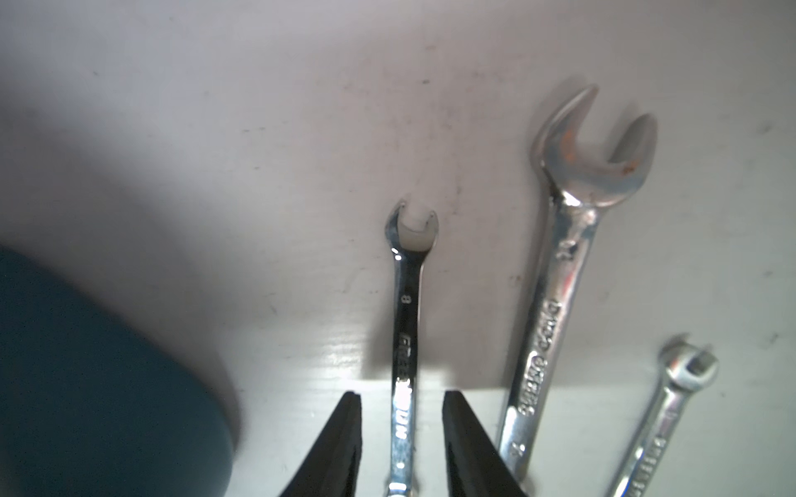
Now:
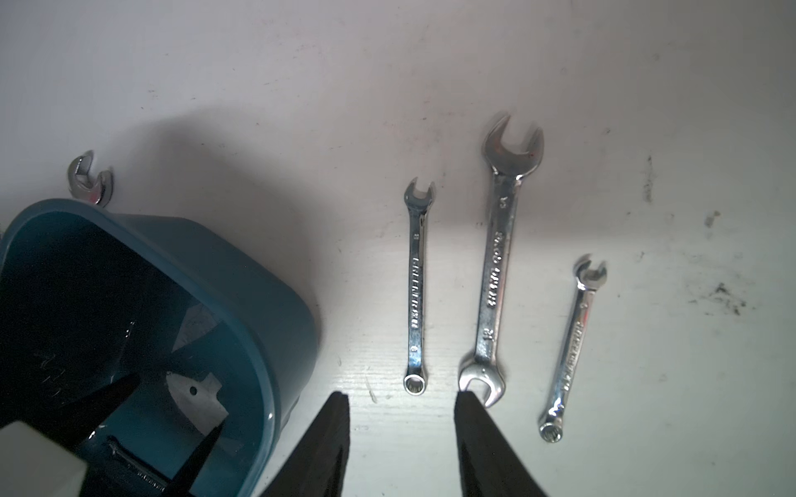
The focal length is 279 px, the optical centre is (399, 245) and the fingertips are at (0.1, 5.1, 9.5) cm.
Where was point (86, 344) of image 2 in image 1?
out of view
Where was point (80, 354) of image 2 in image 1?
out of view
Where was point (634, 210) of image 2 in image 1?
[779, 269]
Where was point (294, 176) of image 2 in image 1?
[182, 181]
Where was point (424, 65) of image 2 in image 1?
out of view
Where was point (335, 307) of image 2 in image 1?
[271, 395]
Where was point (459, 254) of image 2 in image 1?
[477, 324]
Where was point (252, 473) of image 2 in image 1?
out of view
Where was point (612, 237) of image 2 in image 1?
[734, 309]
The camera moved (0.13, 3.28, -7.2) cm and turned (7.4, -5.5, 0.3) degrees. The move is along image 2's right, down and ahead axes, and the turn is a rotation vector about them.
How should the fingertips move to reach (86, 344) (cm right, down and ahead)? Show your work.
Same point in image 1: out of view, so can't triangulate
Estimated depth: about 18.9 cm
Right of the camera: about -21.3 cm
Down from the camera: about 6.3 cm
From the fingertips = (right, down, depth) - fingertips = (-21.3, 6.3, 18.9) - (0.1, 5.1, 9.5) = (-21.4, 1.2, 9.4) cm
If I closed now, would that point be between the fingertips? no
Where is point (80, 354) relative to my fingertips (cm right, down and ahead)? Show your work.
Same point in image 1: out of view, so can't triangulate
Estimated depth: about 18.8 cm
Right of the camera: about -21.6 cm
Down from the camera: about 6.8 cm
From the fingertips = (right, down, depth) - fingertips = (-21.6, 6.8, 18.8) - (0.1, 5.1, 9.5) = (-21.7, 1.7, 9.3) cm
If I closed now, would that point be between the fingertips? no
